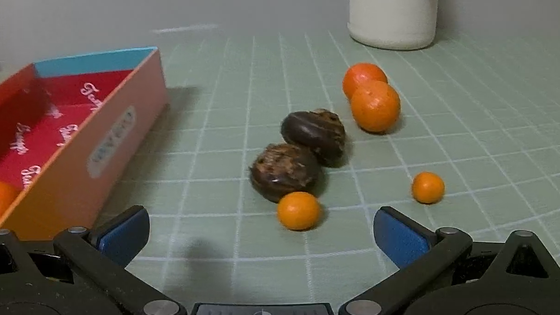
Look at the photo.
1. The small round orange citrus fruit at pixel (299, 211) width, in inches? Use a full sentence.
The span of the small round orange citrus fruit at pixel (299, 211) from edge to edge is 1.1 inches.
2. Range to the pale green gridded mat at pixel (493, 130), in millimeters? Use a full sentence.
From the viewpoint of this photo, the pale green gridded mat at pixel (493, 130) is 256 millimeters away.
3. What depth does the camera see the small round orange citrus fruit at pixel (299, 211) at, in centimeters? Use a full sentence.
The small round orange citrus fruit at pixel (299, 211) has a depth from the camera of 18.2 centimeters.
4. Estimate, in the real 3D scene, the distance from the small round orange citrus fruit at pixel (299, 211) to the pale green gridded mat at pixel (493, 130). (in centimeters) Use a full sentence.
The estimated distance from the pale green gridded mat at pixel (493, 130) to the small round orange citrus fruit at pixel (299, 211) is 20.3 centimeters.
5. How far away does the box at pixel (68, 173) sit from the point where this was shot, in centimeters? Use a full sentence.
Along the camera's viewing axis, the box at pixel (68, 173) is 17.3 centimeters out.
